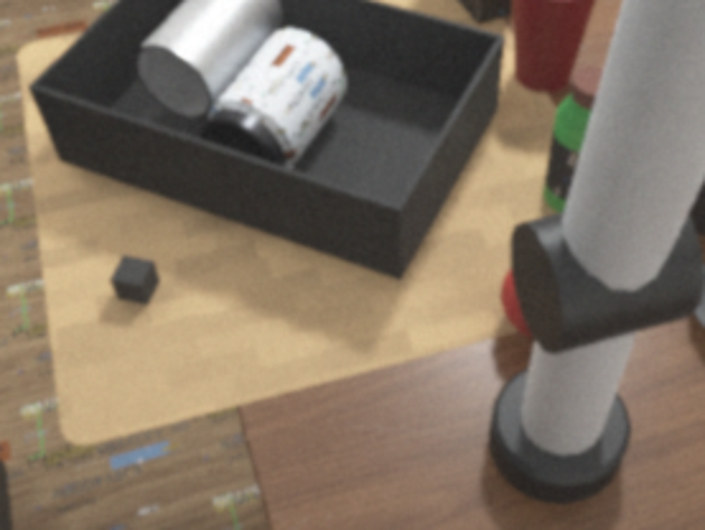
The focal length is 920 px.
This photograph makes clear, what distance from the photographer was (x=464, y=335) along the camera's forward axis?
2.088 feet

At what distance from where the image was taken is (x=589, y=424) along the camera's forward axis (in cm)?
50.8

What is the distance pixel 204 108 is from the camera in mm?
725

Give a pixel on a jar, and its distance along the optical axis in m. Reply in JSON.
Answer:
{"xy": [278, 100], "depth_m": 0.693}

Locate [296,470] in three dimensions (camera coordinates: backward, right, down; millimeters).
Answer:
(-577, -35, 130)

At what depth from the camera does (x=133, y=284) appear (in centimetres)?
65.0

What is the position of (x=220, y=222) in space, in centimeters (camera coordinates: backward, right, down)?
(-71.4, -10.0, -3.1)

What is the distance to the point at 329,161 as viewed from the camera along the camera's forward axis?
0.746 m

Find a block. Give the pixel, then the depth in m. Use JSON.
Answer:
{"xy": [136, 279], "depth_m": 0.652}

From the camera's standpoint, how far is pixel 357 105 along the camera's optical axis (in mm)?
787

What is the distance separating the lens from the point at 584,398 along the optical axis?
485 millimetres

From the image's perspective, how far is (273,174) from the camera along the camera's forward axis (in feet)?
2.122
